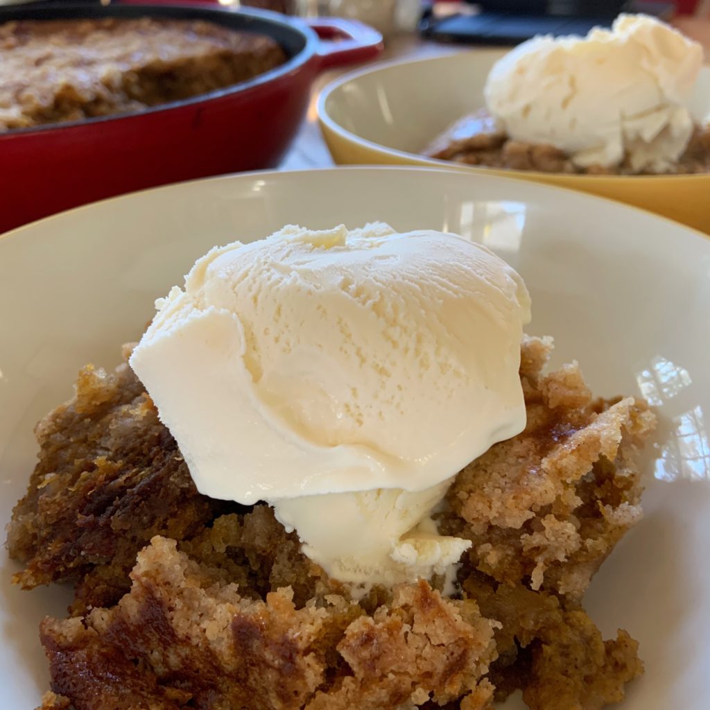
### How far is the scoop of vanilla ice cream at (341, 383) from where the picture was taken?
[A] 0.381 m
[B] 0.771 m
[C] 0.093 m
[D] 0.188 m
D

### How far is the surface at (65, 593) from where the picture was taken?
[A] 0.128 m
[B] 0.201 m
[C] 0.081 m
B

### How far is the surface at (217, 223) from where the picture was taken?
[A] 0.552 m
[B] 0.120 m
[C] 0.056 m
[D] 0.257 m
D

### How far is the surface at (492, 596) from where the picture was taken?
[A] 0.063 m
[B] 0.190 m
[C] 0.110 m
B

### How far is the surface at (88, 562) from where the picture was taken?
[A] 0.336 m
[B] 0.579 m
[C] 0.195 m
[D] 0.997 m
C

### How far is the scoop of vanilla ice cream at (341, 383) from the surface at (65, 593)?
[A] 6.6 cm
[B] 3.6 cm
A

